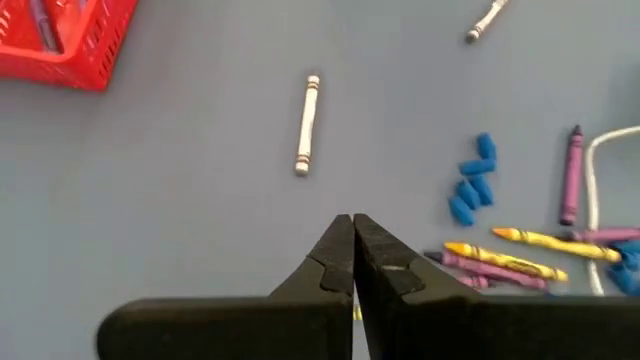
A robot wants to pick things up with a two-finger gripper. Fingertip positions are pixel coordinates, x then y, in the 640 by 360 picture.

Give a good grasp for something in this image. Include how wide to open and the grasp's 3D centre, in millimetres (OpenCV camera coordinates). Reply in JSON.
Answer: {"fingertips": [[442, 183], [500, 202]], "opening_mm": 48, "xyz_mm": [116, 11, 244]}

